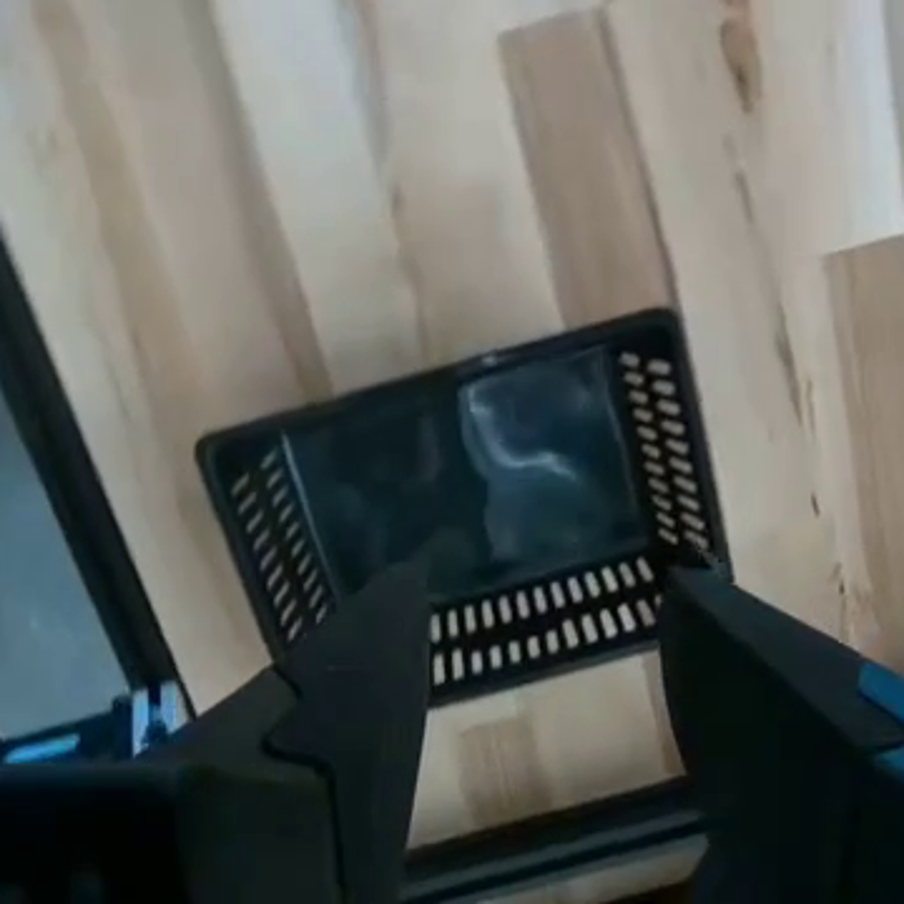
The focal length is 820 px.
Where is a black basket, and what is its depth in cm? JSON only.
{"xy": [526, 453], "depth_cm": 31.7}
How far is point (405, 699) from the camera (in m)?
0.08
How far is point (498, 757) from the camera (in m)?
0.36
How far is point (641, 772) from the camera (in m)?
0.36
